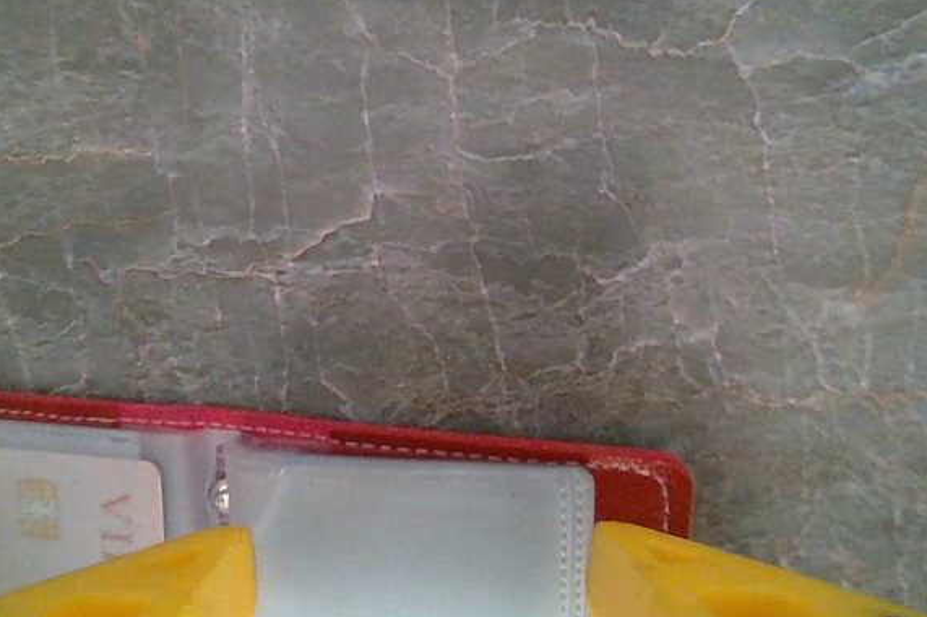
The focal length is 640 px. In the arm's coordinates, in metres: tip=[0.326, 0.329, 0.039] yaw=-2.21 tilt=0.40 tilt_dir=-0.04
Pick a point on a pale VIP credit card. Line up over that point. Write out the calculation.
Pale VIP credit card: at (8, 518)
Going straight down, the gripper lands at: (438, 514)
Gap right in the picture ~ -0.090 m
Gap up in the picture ~ -0.012 m
Picture right, in the arm's axes = (cos(yaw), sin(yaw)) = (cos(-2.21), sin(-2.21)) = (-0.597, -0.803)
Picture up, in the arm's axes = (-sin(yaw), cos(yaw)) = (0.803, -0.597)
Move = gap right * picture right + gap up * picture up = -0.090 * (-0.597, -0.803) + (-0.012) * (0.803, -0.597) = (0.044, 0.079) m
Goal = tip + move = (0.326, 0.329) + (0.044, 0.079) = (0.370, 0.408) m
Length of the move = sqrt(0.044**2 + 0.079**2) = 0.090 m
Lined up already (within 0.02 m)? 0.090 >= 0.02, so no
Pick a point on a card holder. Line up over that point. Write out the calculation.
Card holder: at (422, 580)
Going straight down, the gripper lands at: (438, 514)
Gap right in the picture ~ -0.002 m
Gap up in the picture ~ -0.012 m
Picture right, in the arm's axes = (cos(yaw), sin(yaw)) = (cos(-2.21), sin(-2.21)) = (-0.597, -0.803)
Picture up, in the arm's axes = (-sin(yaw), cos(yaw)) = (0.803, -0.597)
Move = gap right * picture right + gap up * picture up = -0.002 * (-0.597, -0.803) + (-0.012) * (0.803, -0.597) = (-0.008, 0.009) m
Goal = tip + move = (0.326, 0.329) + (-0.008, 0.009) = (0.318, 0.338) m
Length of the move = sqrt((-0.008)**2 + 0.009**2) = 0.012 m
Lined up already (within 0.02 m)? 0.012 < 0.02, so yes
